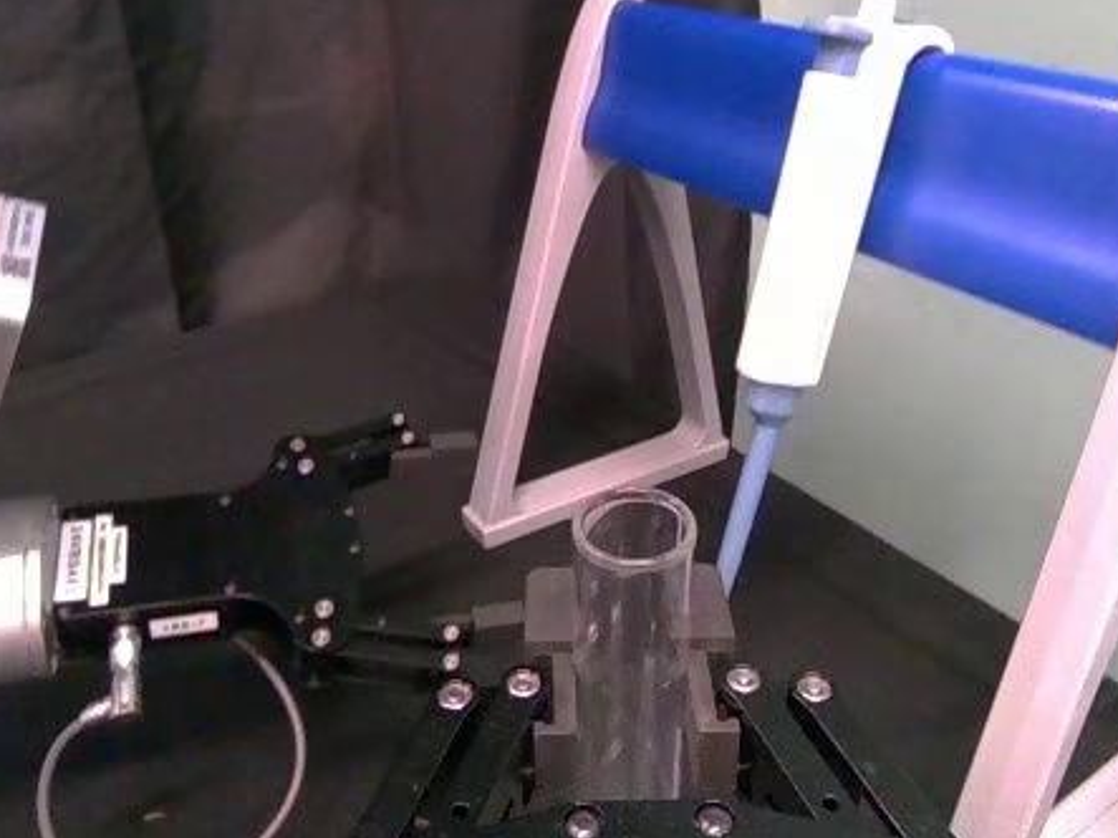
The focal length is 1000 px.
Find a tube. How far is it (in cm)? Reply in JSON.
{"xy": [632, 536], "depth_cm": 14.4}
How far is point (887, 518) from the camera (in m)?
0.908
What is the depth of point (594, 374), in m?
0.688
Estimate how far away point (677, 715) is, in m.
0.141
